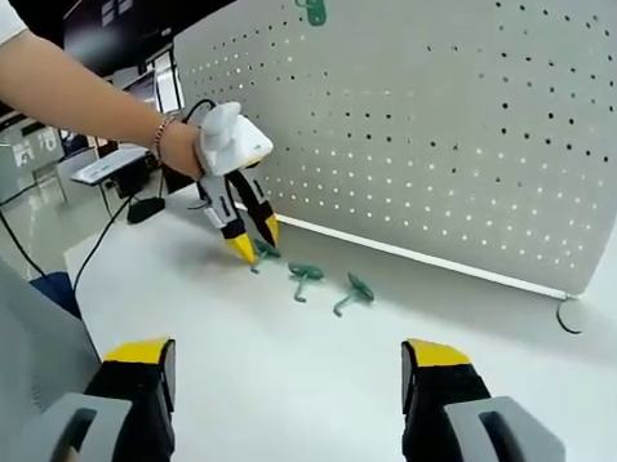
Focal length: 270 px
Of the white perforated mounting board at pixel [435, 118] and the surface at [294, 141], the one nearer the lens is the white perforated mounting board at pixel [435, 118].
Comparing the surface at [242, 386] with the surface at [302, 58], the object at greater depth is the surface at [302, 58].
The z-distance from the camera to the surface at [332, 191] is 14.8 inches.
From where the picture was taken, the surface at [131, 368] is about 2.8 inches away.
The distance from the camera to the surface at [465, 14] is 6.5 inches.
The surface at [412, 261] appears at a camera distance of 13.4 inches.
